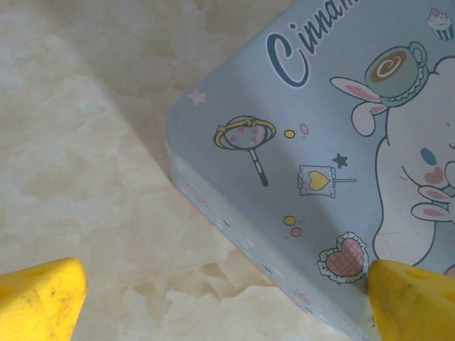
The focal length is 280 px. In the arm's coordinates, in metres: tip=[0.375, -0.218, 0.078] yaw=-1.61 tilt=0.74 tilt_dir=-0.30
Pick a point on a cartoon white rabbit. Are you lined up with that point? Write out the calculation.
Cartoon white rabbit: at (416, 97)
Spot straight below the gripper: (197, 263)
Gap right in the image ≈ 0.076 m
Gap up in the image ≈ 0.069 m
Image right, in the arm's axes = (cos(yaw), sin(yaw)) = (cos(-1.61), sin(-1.61)) = (-0.039, -0.999)
Image up, in the arm's axes = (-sin(yaw), cos(yaw)) = (0.999, -0.039)
Move = gap right · image right + gap up · image up = 0.076 · (-0.039, -0.999) + 0.069 · (0.999, -0.039) = (0.066, -0.079) m
New position = tip + move = (0.375, -0.218) + (0.066, -0.079) = (0.441, -0.297) m
Distance to move = √(0.066² + (-0.079)²) = 0.103 m
Lined up (within 0.02 m)? 0.103 ≥ 0.02, so no
